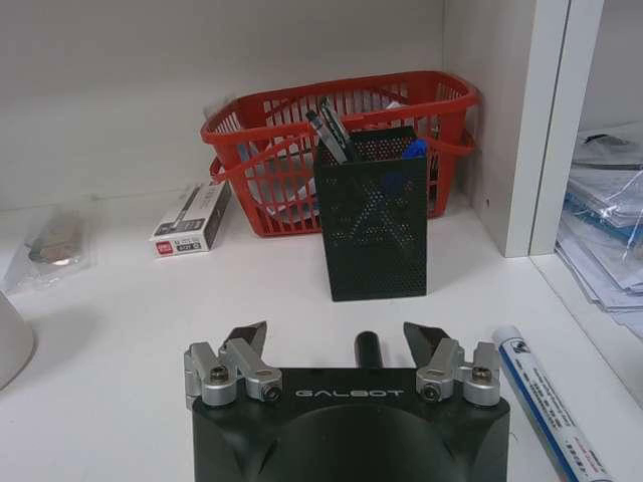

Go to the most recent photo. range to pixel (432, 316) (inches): 10.8
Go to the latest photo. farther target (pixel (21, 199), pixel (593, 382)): pixel (21, 199)
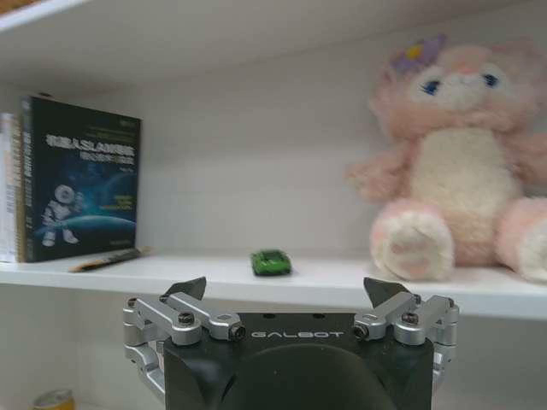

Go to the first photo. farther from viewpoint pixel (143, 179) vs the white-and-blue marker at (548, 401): pixel (143, 179)
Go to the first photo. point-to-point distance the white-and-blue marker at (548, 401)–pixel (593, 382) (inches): 1.7
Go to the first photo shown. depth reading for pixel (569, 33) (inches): 9.2
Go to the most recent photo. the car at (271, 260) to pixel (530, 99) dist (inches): 13.0
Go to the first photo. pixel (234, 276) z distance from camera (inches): 13.8
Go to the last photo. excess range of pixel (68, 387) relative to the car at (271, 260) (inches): 15.0
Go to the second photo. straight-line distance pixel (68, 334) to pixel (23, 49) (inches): 22.4
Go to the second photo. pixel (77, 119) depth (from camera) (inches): 22.2
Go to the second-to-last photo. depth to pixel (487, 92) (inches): 12.7
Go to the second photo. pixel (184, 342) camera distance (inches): 4.6
